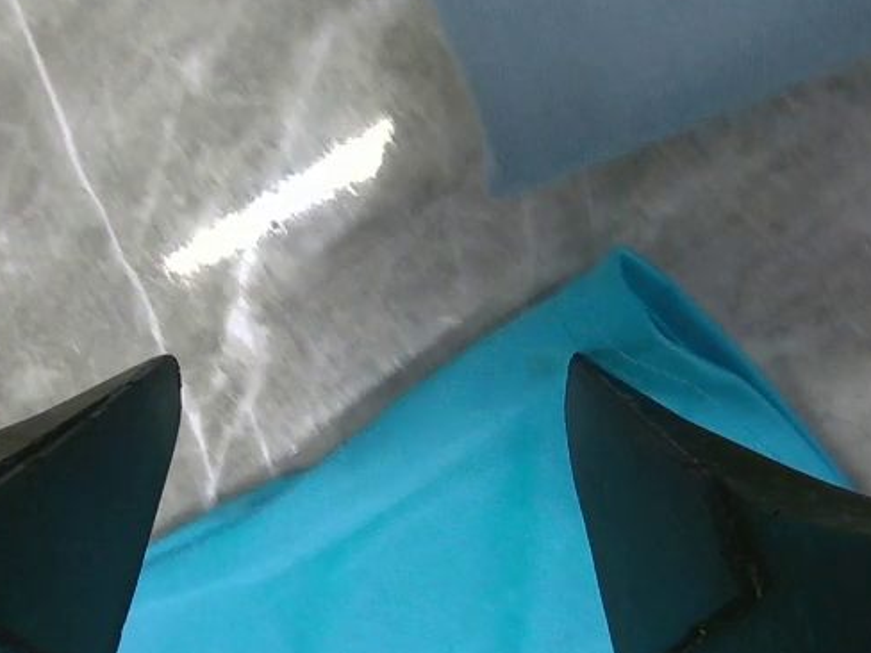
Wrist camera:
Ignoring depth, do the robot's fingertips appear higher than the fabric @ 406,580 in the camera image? Yes
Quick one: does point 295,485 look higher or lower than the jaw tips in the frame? Lower
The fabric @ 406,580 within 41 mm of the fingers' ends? No
